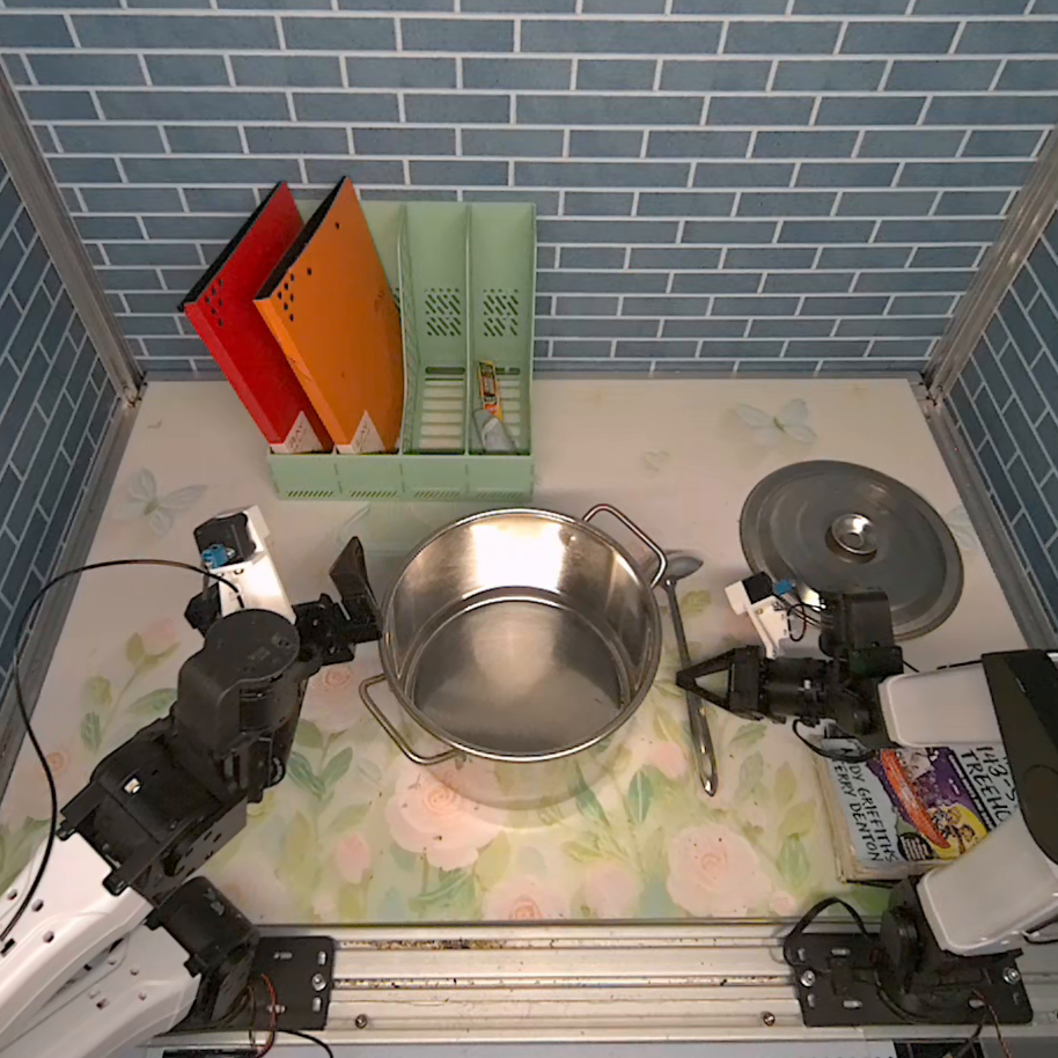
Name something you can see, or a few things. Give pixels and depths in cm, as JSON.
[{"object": "red folder", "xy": [223, 301], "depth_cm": 90.6}, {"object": "green file organizer", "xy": [468, 280], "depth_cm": 112.5}, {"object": "small item in organizer", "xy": [496, 432], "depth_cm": 114.7}, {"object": "orange folder", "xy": [332, 308], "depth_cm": 90.9}]
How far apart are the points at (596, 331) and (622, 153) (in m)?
0.276
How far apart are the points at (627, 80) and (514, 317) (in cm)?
36.0
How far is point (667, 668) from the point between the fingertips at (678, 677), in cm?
3.0
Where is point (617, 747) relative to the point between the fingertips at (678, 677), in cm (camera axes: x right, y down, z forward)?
-7.4, 5.4, -5.9
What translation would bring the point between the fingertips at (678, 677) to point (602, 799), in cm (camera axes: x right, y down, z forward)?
-8.9, 10.5, -6.1
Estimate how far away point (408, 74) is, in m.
0.924
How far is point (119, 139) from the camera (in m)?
0.979
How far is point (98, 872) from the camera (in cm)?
48.2
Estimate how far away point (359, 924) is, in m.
0.784
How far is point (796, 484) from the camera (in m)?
1.125
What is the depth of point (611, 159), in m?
1.001
